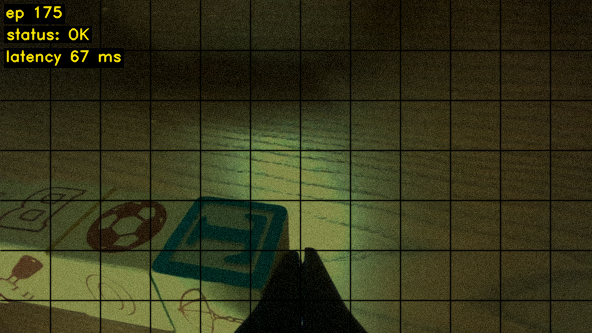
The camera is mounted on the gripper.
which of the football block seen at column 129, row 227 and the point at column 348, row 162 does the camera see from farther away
The point at column 348, row 162.
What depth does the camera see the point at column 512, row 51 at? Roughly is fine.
123 millimeters.
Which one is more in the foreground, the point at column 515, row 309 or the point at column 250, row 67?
The point at column 250, row 67.
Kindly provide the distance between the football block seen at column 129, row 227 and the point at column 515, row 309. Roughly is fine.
211 millimeters.
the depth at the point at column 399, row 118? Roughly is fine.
142 millimeters.
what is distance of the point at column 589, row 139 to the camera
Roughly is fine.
132 millimeters.
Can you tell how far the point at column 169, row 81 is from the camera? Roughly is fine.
155 millimeters.
